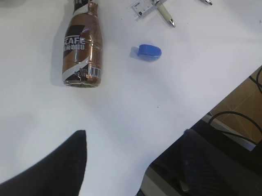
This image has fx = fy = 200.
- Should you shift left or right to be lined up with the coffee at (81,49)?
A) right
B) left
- B) left
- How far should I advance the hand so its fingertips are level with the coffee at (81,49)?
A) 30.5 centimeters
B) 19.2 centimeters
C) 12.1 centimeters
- B) 19.2 centimeters
